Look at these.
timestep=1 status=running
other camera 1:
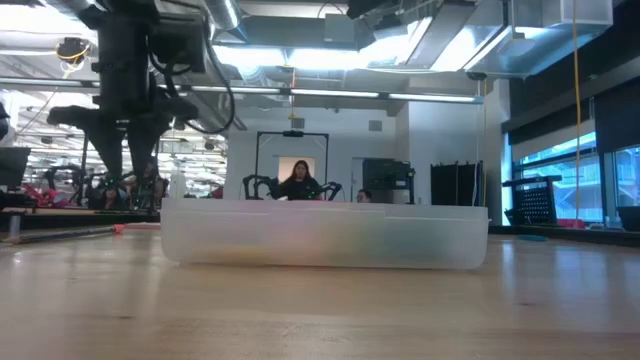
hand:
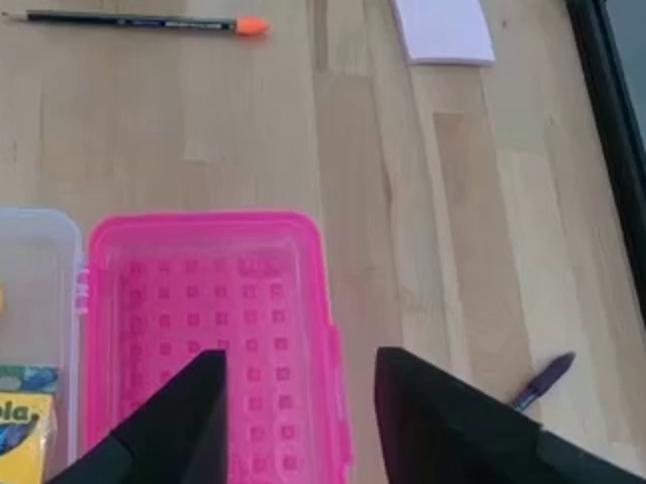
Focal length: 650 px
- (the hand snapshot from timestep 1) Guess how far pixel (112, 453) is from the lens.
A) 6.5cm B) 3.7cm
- A
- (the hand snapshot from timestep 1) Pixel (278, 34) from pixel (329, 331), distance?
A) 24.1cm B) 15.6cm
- A
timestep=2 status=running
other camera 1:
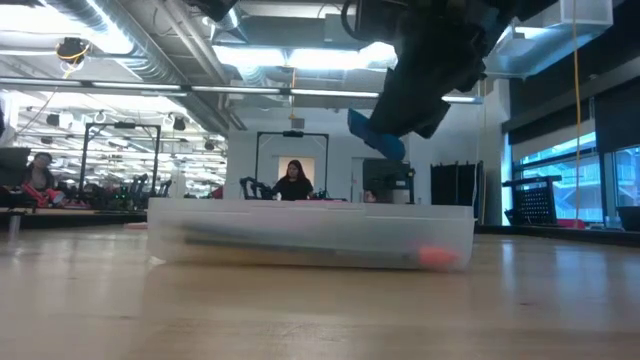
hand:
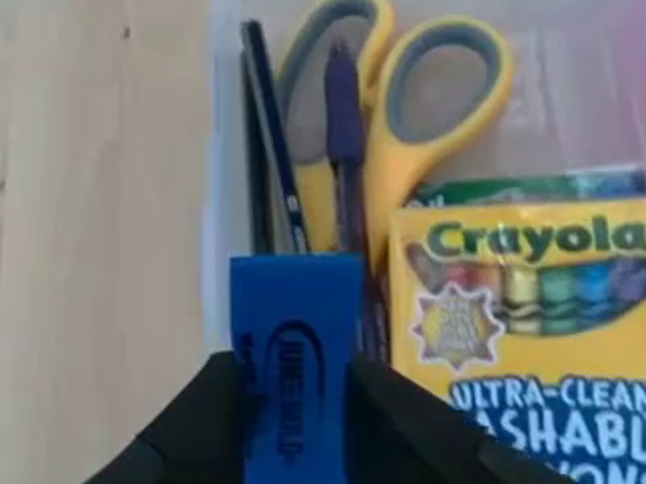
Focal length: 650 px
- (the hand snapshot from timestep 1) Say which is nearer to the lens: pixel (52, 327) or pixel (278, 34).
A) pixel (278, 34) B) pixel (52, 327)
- B
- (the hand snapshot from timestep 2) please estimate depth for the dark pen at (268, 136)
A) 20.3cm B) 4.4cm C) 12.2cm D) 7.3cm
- A
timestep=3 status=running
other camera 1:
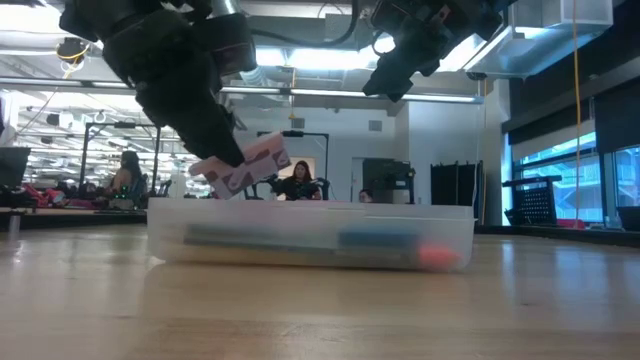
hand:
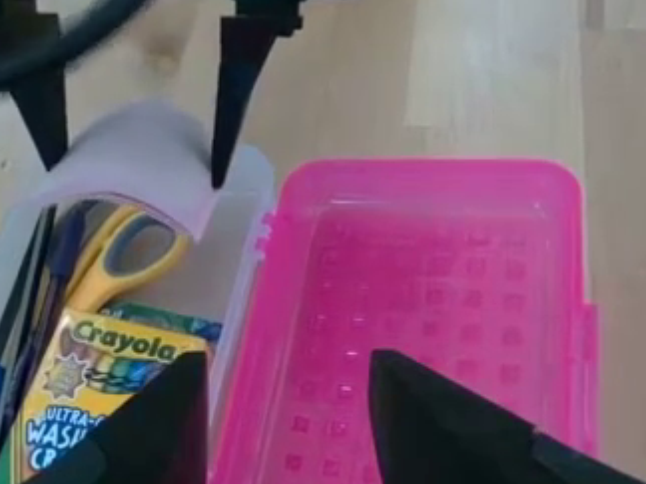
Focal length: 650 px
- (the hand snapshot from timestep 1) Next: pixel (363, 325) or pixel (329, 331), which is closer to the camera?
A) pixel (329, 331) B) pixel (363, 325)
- A
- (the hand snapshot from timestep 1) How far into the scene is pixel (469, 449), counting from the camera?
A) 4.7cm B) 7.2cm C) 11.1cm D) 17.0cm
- B
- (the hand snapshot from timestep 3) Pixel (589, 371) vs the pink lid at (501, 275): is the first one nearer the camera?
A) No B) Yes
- B
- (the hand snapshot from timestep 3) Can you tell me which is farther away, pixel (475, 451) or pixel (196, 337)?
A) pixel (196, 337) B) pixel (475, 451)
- A
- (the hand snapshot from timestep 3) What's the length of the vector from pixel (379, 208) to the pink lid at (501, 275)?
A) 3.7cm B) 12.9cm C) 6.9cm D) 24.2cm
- C
